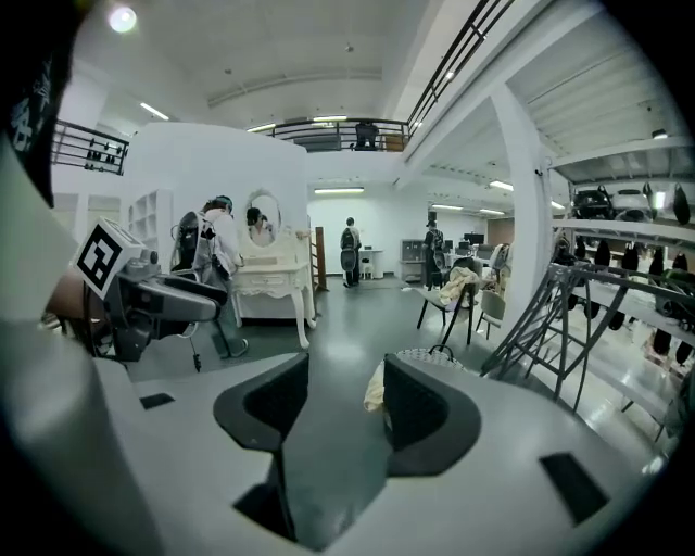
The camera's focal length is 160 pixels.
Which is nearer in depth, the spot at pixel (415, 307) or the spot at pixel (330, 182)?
the spot at pixel (415, 307)
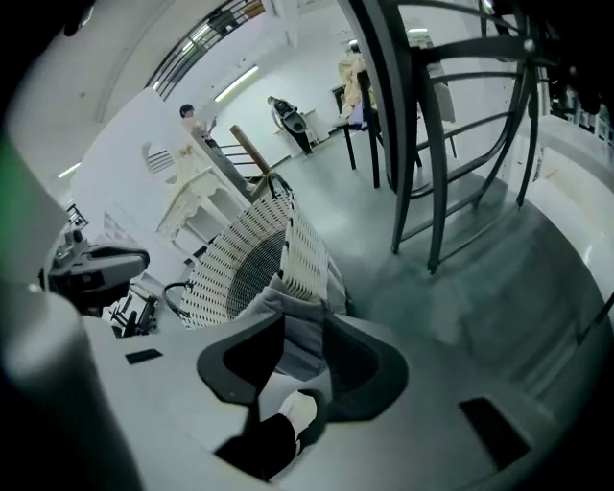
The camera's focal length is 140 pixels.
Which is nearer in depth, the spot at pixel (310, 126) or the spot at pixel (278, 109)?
the spot at pixel (278, 109)
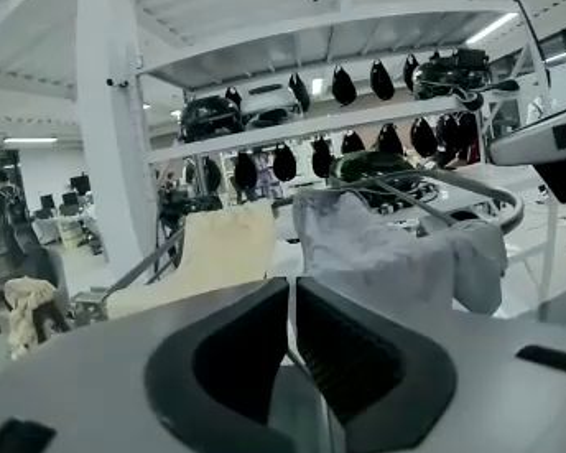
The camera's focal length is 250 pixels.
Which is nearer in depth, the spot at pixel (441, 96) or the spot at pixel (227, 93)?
the spot at pixel (441, 96)
